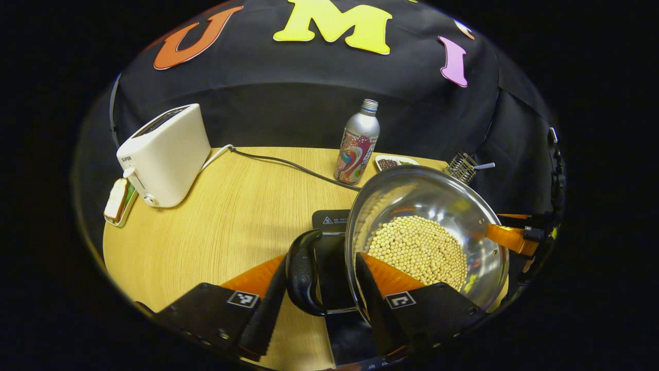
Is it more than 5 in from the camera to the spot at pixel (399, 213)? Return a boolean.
True

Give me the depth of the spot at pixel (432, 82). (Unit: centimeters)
38.6 cm

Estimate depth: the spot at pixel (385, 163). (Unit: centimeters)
39.8 cm

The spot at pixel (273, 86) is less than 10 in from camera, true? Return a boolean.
False

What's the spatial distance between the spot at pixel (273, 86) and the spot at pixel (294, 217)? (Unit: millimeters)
408 mm

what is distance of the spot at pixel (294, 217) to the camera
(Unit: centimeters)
26.3 cm

